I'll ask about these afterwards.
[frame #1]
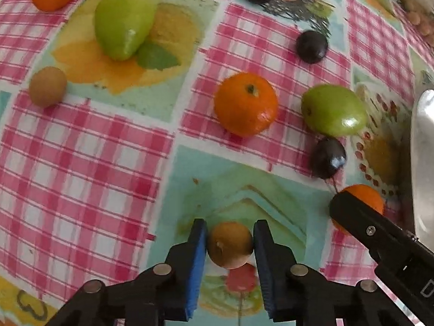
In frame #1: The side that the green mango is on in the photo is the left.
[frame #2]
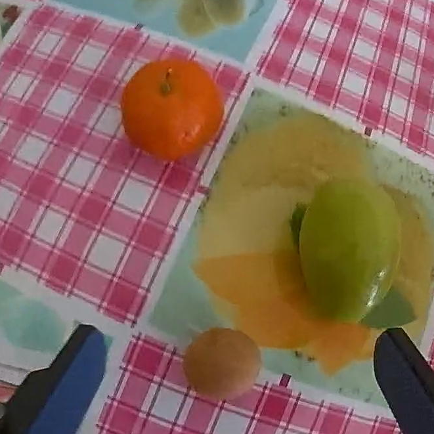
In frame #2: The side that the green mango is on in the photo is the right.
